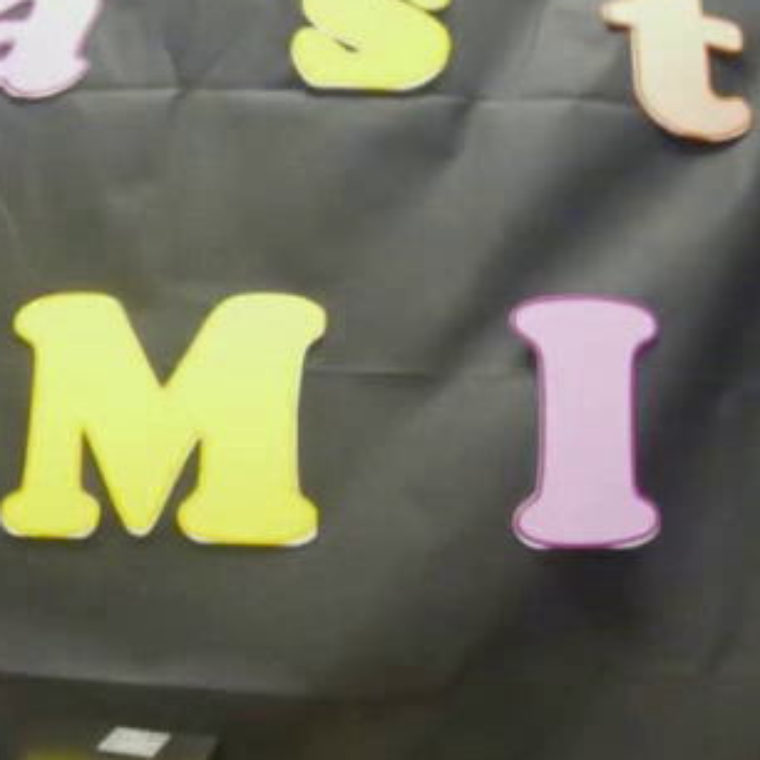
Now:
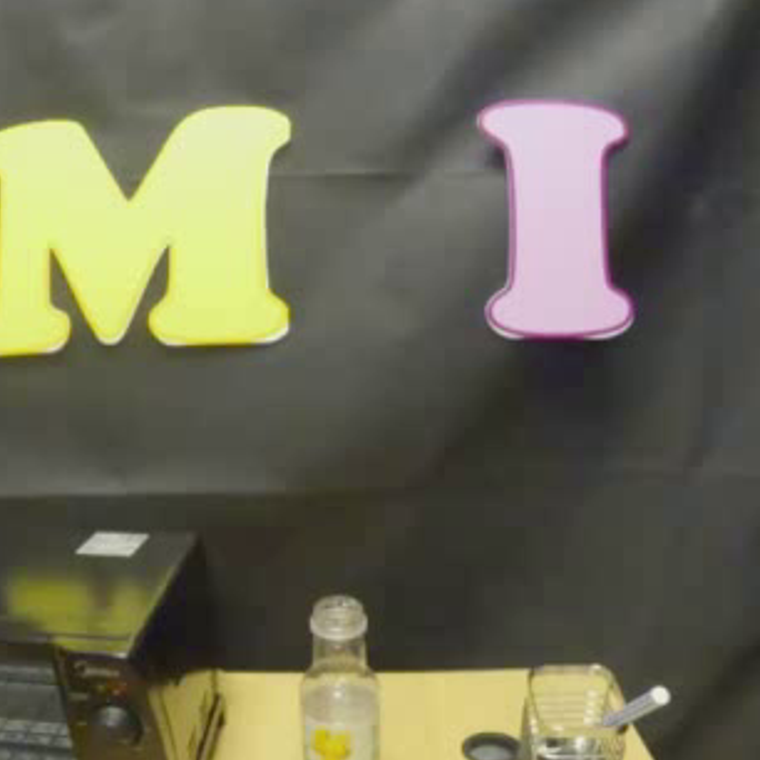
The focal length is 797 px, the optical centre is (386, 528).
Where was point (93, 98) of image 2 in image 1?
[131, 271]
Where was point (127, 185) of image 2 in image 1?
[161, 371]
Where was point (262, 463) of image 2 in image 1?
[285, 659]
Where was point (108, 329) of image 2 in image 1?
[136, 519]
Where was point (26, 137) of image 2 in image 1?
[63, 309]
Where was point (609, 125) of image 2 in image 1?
[640, 322]
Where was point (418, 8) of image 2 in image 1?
[454, 191]
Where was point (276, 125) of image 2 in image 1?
[311, 316]
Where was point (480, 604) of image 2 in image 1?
out of view
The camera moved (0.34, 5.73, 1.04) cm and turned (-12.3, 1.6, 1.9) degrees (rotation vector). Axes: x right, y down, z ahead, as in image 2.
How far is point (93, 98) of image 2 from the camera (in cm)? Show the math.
Match in image 1: (131, 271)
Lens distortion: too large to triangulate
Depth by eye ≈ 68.3 cm
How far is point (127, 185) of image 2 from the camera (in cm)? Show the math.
Match in image 1: (161, 371)
Lens distortion: too large to triangulate
Depth by eye ≈ 71.5 cm
